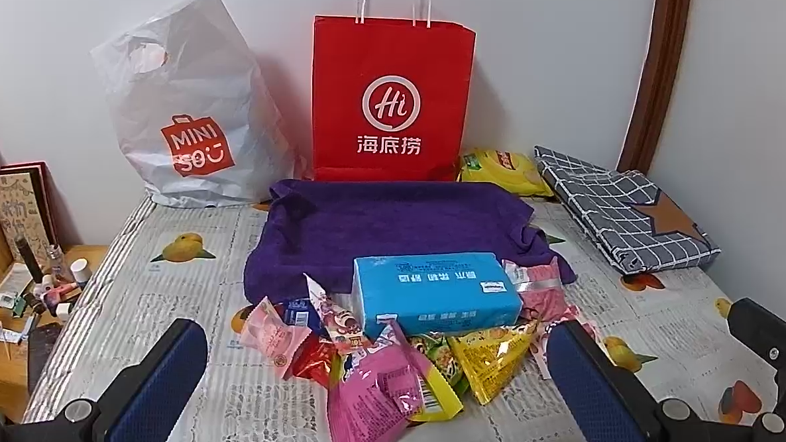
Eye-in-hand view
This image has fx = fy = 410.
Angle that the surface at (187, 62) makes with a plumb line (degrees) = 9
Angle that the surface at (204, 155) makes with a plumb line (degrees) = 13
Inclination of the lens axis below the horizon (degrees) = 31
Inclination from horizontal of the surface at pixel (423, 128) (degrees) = 89
